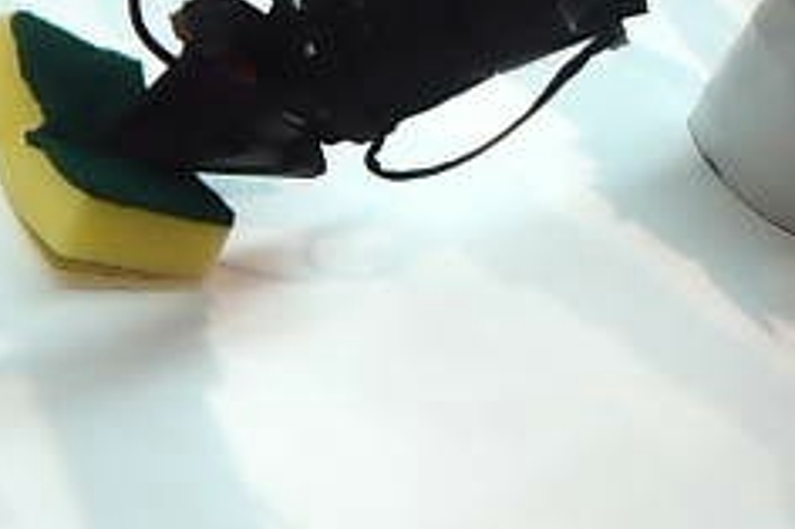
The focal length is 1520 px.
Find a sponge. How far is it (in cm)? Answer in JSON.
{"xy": [106, 210], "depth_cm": 53.0}
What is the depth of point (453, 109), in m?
0.801
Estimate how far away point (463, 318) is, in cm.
68.1
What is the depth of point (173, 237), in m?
0.557
